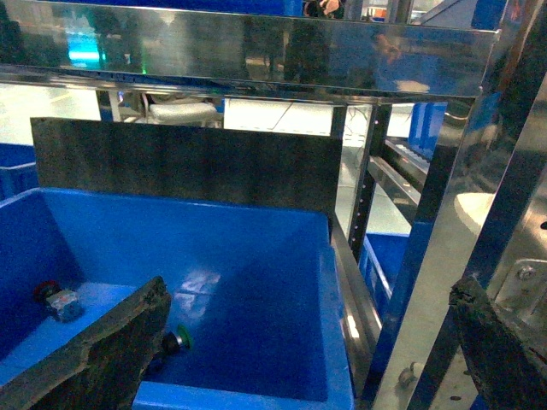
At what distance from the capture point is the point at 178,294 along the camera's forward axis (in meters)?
0.576

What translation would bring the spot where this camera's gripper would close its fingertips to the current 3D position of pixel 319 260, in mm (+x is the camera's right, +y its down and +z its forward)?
(38, 36, 293)

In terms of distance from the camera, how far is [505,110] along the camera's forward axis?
21.5 centimetres

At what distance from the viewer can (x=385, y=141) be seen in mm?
899

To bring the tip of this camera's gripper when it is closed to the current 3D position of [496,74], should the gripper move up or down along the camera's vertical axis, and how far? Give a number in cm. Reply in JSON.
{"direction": "up", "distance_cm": 10.4}

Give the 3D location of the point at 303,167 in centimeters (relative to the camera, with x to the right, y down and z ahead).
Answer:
(3.8, -6.3, 52.0)

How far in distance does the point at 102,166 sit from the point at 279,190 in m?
0.283

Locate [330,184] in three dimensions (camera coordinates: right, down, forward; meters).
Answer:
(0.079, -0.039, 0.525)

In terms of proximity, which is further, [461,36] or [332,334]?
[332,334]

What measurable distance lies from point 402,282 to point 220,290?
0.346 meters

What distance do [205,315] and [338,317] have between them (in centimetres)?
29.3

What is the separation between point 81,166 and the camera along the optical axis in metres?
0.547

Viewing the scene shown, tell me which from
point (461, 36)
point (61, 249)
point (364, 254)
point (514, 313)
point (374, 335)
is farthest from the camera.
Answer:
point (364, 254)

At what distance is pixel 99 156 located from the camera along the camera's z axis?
54.0 cm

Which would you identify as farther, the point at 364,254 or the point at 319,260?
the point at 364,254

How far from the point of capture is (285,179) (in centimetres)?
52.6

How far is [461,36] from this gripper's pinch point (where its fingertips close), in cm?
18.2

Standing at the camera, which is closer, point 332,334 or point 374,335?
point 332,334

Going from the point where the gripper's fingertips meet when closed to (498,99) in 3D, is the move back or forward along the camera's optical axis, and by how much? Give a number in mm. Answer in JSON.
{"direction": "forward", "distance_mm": 111}

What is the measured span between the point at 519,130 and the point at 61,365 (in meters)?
0.264

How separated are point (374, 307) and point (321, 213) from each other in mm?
172

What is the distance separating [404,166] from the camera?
0.776 m

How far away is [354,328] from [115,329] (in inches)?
19.31

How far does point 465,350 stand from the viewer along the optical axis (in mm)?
90

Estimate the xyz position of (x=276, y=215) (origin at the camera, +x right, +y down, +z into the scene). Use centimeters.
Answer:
(-0.3, 0.9, 52.4)

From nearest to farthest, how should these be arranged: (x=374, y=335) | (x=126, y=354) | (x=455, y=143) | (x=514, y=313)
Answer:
(x=126, y=354)
(x=455, y=143)
(x=514, y=313)
(x=374, y=335)

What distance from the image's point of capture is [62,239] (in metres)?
0.572
